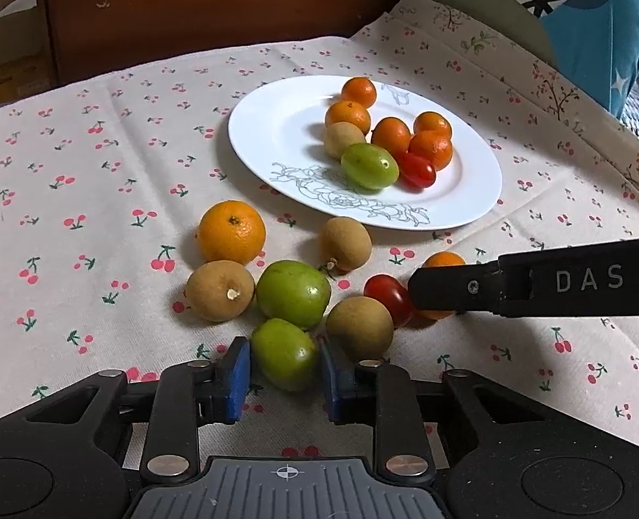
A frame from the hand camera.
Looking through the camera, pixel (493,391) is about 3.4 inches away.
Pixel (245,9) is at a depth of 15.7 inches.
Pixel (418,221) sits 8.9 inches from the camera.
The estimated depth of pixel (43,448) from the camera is 2.1 inches.
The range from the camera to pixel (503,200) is 11.1 inches.
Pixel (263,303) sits 6.8 inches from the camera.
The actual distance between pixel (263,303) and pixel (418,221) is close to 4.1 inches.
